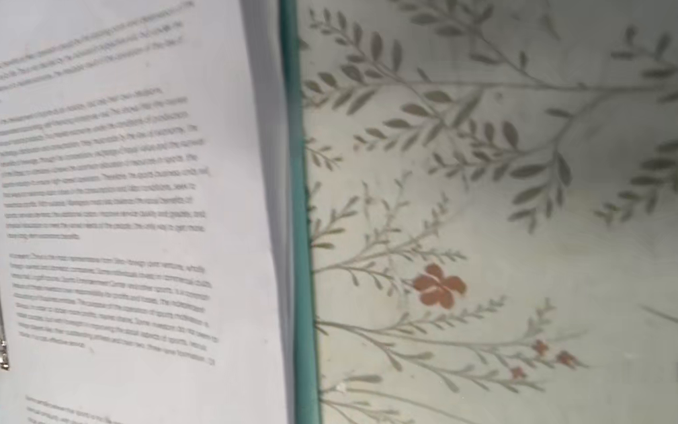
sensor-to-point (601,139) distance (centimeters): 15
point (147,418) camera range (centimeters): 21
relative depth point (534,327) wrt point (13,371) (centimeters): -8
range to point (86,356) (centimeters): 22
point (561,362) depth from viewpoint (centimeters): 16
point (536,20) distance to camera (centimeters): 15
